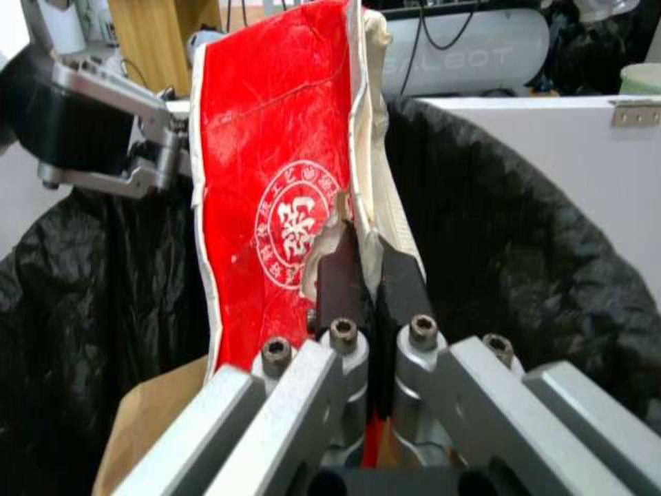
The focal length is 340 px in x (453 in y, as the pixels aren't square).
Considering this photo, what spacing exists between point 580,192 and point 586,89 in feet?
4.63

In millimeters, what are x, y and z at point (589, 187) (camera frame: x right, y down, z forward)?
(295, -52, 382)

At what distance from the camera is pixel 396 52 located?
0.84m

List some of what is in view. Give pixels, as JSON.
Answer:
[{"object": "round white printed seal", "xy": [292, 231]}]

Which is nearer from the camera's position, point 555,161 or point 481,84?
point 555,161

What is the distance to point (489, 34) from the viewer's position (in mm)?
818

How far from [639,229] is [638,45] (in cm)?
146.5

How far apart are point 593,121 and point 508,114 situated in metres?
0.09

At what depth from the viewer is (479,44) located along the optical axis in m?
0.82

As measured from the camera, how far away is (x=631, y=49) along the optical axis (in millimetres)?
1391

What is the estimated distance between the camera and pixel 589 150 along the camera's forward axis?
1.197ft

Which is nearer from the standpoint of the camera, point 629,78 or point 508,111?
point 508,111

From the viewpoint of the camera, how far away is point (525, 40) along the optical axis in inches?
32.17

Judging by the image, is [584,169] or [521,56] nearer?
[584,169]

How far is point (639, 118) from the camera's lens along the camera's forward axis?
348 millimetres

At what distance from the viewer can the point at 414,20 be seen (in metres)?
0.83

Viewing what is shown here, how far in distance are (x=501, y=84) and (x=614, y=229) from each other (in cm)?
57.0

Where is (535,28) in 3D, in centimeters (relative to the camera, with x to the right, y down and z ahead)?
(49.7, -39.9, 81.2)
